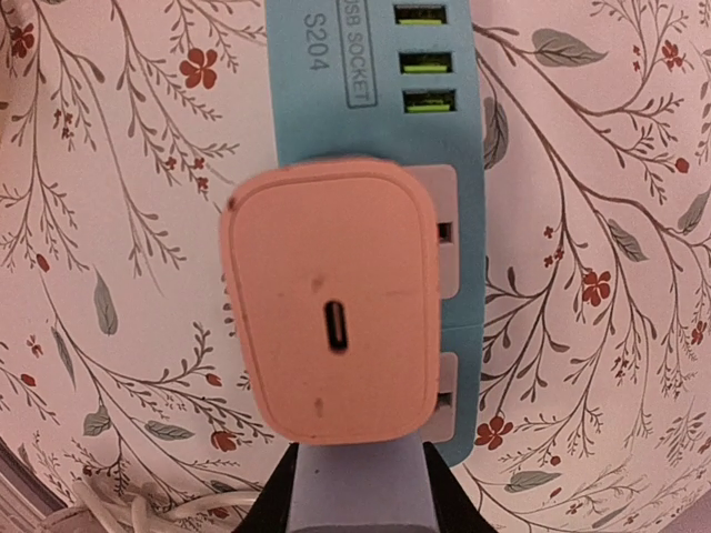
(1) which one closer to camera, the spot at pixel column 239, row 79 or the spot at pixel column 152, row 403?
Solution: the spot at pixel column 239, row 79
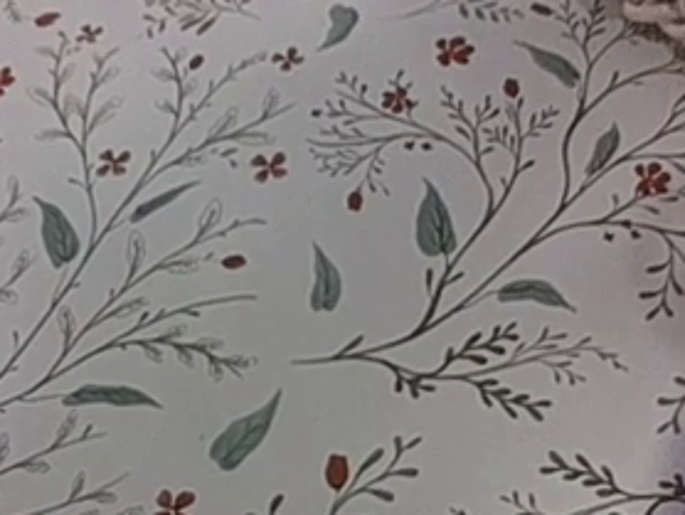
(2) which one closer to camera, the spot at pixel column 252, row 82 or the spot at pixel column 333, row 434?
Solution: the spot at pixel column 333, row 434
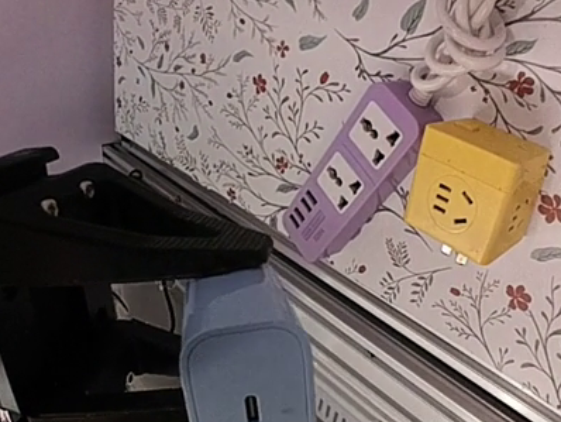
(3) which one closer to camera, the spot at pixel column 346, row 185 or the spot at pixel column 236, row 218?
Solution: the spot at pixel column 346, row 185
